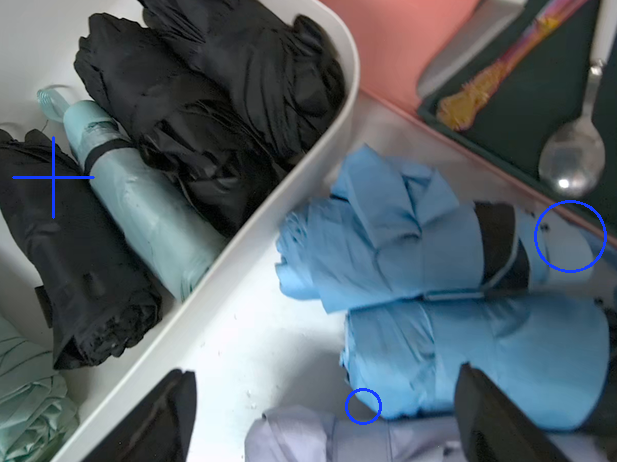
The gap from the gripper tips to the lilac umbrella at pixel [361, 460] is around 0.108m.
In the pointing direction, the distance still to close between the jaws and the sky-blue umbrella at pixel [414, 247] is 0.092m.
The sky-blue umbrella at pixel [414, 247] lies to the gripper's right.
